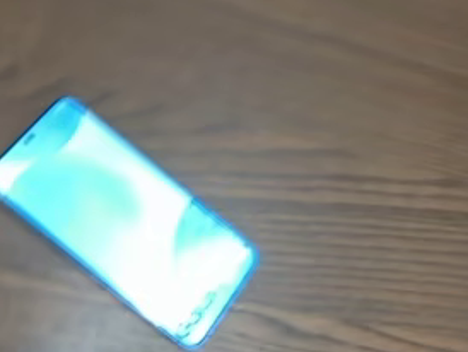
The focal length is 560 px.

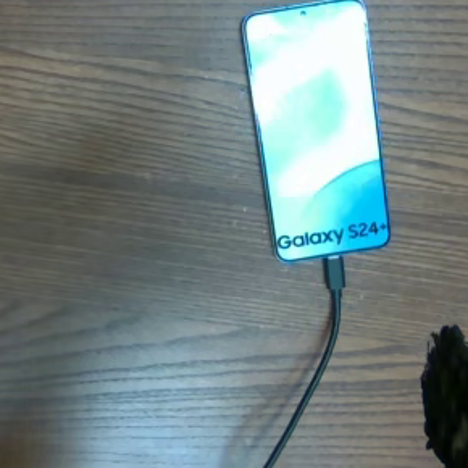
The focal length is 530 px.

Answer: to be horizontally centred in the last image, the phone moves left.
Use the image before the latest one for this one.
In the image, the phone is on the left.
